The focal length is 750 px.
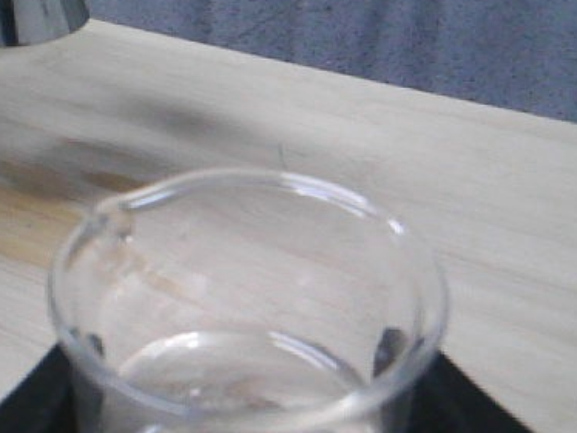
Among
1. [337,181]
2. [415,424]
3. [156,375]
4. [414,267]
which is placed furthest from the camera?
[337,181]

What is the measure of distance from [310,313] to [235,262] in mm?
16

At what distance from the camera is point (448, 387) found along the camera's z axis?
3.77 inches

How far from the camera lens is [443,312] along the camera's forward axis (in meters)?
0.179

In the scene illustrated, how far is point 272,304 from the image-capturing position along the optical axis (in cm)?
12.0

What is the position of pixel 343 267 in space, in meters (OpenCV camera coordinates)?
(0.008, 0.008, 0.117)

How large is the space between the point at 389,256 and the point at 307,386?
7.6cm

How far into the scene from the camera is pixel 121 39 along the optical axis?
0.324m

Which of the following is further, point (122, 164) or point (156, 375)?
point (122, 164)

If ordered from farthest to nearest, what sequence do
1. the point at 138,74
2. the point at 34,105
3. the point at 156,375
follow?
the point at 138,74 > the point at 34,105 > the point at 156,375

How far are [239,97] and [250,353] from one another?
0.168 meters

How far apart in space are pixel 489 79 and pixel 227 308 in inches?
10.29

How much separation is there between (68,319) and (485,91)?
26.8 cm

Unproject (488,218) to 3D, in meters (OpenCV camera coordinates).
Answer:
(0.056, 0.000, 0.217)

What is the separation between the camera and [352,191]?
0.707 ft

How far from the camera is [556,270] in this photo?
197 mm

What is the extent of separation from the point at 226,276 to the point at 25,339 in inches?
2.92

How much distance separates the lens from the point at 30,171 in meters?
0.229

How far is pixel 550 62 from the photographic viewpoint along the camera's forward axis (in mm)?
368

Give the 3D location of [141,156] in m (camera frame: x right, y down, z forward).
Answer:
(-0.047, -0.019, 0.240)

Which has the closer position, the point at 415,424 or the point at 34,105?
the point at 415,424

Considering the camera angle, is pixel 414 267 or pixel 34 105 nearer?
pixel 414 267

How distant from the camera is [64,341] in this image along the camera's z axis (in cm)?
10.9
